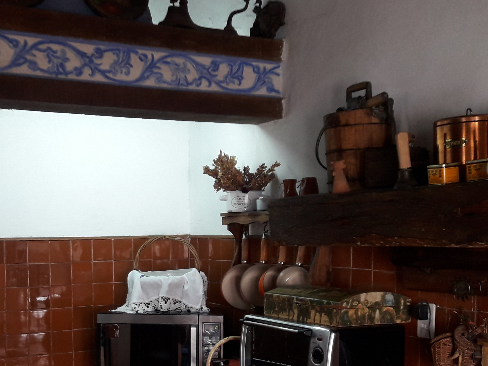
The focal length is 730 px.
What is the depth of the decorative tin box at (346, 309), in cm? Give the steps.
Edge pixels: (264, 302), (409, 313)
True size ≈ 49.9 cm
Apparent size = sqrt((409 - 264)^2 + (313 - 302)^2) = 145 px
Depth = focal length * true size / apparent size = 730 * 49.9 / 145 = 251.2 cm
